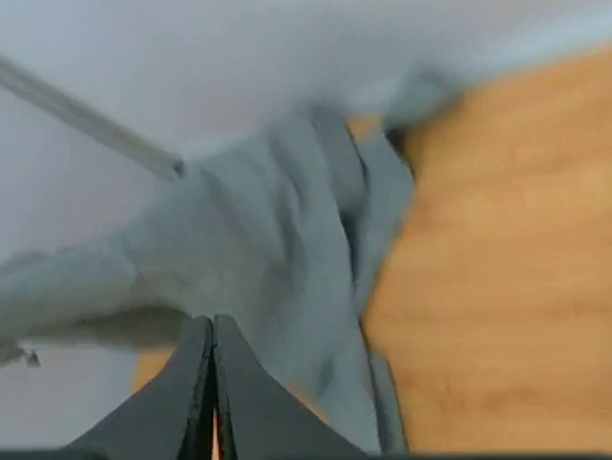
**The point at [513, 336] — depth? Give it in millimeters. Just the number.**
623

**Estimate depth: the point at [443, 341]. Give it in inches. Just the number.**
26.2

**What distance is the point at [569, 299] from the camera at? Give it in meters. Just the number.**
0.603

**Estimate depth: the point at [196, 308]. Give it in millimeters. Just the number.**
737

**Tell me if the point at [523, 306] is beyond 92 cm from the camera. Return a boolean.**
False

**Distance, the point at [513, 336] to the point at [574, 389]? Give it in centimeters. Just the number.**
7.0

